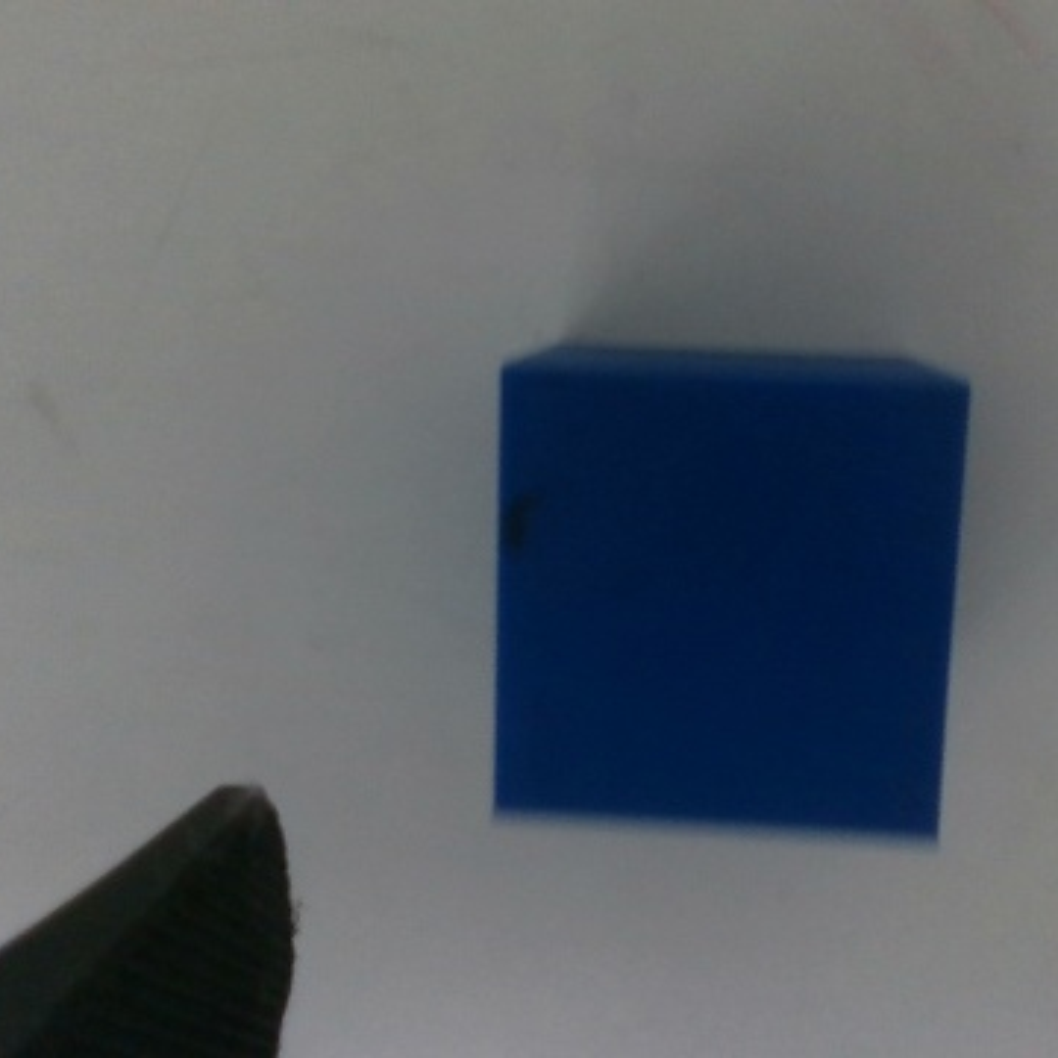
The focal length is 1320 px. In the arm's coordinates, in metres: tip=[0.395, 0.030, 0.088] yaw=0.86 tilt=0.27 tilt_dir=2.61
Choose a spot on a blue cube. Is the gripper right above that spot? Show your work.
Blue cube: at (730, 483)
Spot straight below the gripper: (681, 798)
Gap right in the picture: about 0.005 m
Gap up in the picture: about 0.035 m
Picture right, in the arm's axes = (cos(yaw), sin(yaw)) = (cos(0.86), sin(0.86)) = (0.652, 0.758)
Picture up, in the arm's axes = (-sin(yaw), cos(yaw)) = (-0.758, 0.652)
Move = gap right * picture right + gap up * picture up = 0.005 * (0.652, 0.758) + 0.035 * (-0.758, 0.652) = (-0.023, 0.027) m
Goal = tip + move = (0.395, 0.030) + (-0.023, 0.027) = (0.372, 0.057) m
Distance to move = sqrt((-0.023)^2 + 0.027^2) = 0.035 m
Lined up (within 0.02 m)? 0.035 >= 0.02, so no
